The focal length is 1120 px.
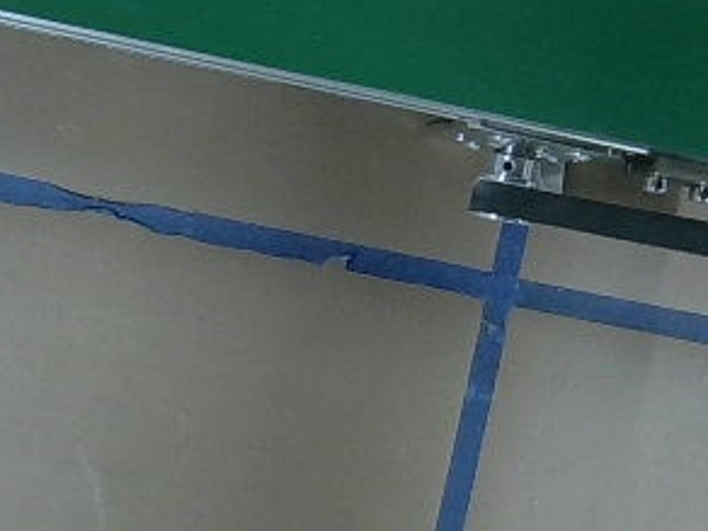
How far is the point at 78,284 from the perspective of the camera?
387 mm

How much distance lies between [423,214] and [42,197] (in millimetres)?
134

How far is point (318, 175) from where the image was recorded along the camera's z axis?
0.40 meters

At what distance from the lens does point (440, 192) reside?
1.321 ft

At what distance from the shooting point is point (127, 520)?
395 millimetres

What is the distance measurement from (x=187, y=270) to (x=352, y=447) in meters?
0.09

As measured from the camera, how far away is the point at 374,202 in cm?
40.0

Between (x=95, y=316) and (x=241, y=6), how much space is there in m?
0.13

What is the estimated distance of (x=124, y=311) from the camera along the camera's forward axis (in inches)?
15.35

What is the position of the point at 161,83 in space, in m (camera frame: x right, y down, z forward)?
(-0.067, -0.063, 0.386)

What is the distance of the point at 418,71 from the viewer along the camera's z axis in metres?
0.33

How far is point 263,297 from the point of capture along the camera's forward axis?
0.40m

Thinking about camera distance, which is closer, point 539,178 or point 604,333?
point 539,178

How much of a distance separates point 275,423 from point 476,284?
87 mm

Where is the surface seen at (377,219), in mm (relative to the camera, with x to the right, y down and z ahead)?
(8, -16, 400)

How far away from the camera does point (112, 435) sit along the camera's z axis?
0.39 meters

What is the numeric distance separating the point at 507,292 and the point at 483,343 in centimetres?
2.0

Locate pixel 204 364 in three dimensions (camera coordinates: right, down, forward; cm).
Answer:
(-5.3, 3.5, 39.5)

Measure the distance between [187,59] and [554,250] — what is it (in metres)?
0.16
